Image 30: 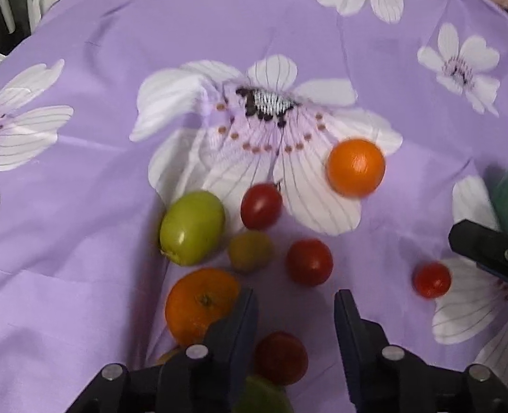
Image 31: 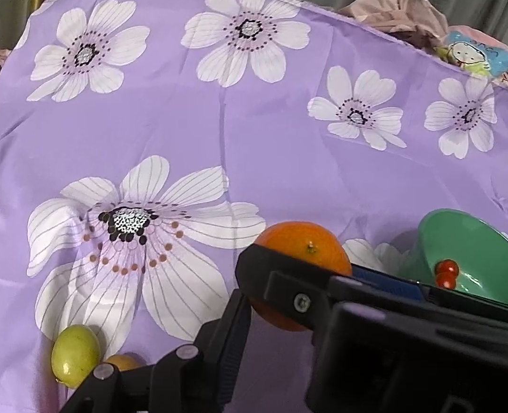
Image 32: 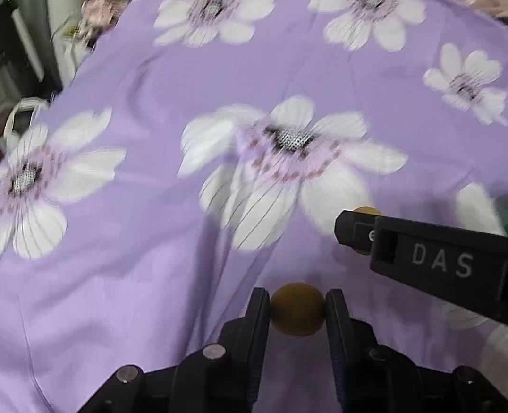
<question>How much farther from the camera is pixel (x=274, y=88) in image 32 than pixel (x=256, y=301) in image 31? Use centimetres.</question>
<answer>29.2</answer>
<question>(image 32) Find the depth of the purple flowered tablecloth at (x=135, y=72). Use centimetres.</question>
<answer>39.0</answer>
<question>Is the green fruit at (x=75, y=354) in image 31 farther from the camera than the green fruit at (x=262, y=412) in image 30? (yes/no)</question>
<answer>yes</answer>
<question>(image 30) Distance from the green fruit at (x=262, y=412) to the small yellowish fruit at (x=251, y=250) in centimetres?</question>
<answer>8.4</answer>
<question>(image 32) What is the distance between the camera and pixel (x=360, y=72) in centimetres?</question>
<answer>45.2</answer>
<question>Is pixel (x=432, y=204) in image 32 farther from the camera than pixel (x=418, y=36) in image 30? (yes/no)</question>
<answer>no</answer>
